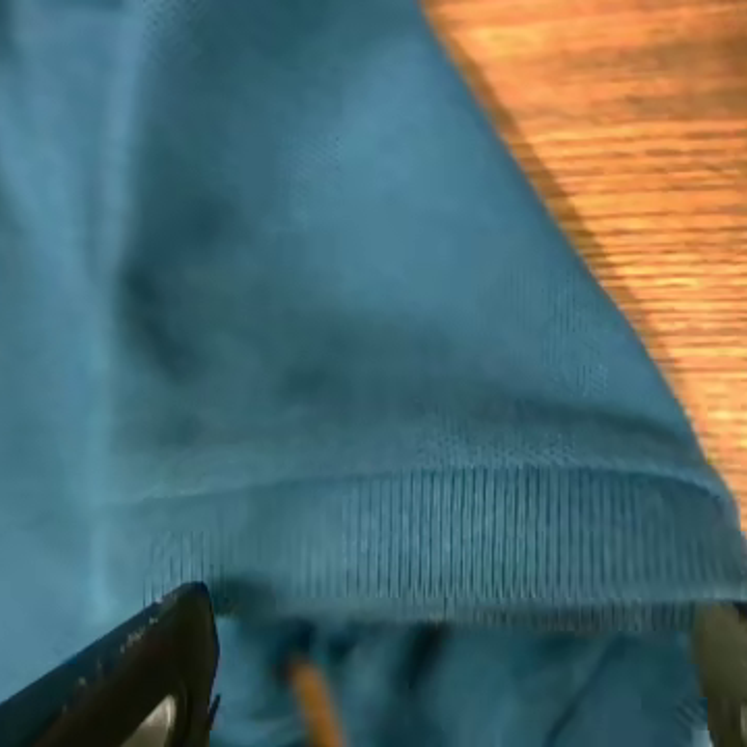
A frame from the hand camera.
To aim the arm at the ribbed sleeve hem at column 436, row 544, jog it 5 mm left and 0 mm up.
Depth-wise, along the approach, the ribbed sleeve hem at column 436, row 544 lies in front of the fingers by 16 mm.
